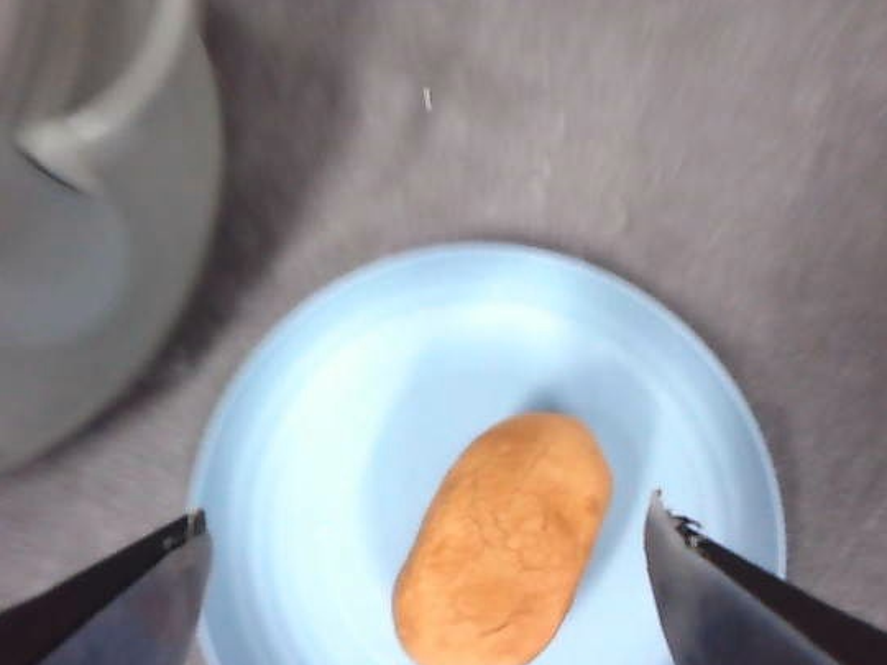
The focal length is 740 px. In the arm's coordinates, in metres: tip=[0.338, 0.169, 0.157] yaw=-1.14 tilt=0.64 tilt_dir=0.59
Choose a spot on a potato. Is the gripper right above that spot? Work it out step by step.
Potato: at (505, 544)
Spot straight below the gripper: (463, 549)
Offset right in the image ≈ 0.013 m
Offset up in the image ≈ 0.001 m
Image right, in the arm's axes = (cos(yaw), sin(yaw)) = (cos(-1.14), sin(-1.14)) = (0.418, -0.909)
Image up, in the arm's axes = (-sin(yaw), cos(yaw)) = (0.909, 0.418)
Move = offset right * image right + offset up * image up = 0.013 * (0.418, -0.909) + 0.001 * (0.909, 0.418) = (0.006, -0.011) m
Target = tip + move = (0.338, 0.169) + (0.006, -0.011) = (0.344, 0.158) m
Length of the move = sqrt(0.006^2 + (-0.011)^2) = 0.013 m
Lined up (within 0.02 m)? 0.013 < 0.02, so yes
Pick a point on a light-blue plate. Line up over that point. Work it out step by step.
Light-blue plate: at (337, 434)
Spot straight below the gripper: (463, 549)
Offset right in the image ≈ -0.051 m
Offset up in the image ≈ 0.044 m
Image right, in the arm's axes = (cos(yaw), sin(yaw)) = (cos(-1.14), sin(-1.14)) = (0.418, -0.909)
Image up, in the arm's axes = (-sin(yaw), cos(yaw)) = (0.909, 0.418)
Move = offset right * image right + offset up * image up = -0.051 * (0.418, -0.909) + 0.044 * (0.909, 0.418) = (0.019, 0.065) m
Target = tip + move = (0.338, 0.169) + (0.019, 0.065) = (0.357, 0.234) m
Length of the move = sqrt(0.019^2 + 0.065^2) = 0.068 m
Already lined up (within 0.02 m)? 0.068 >= 0.02, so no
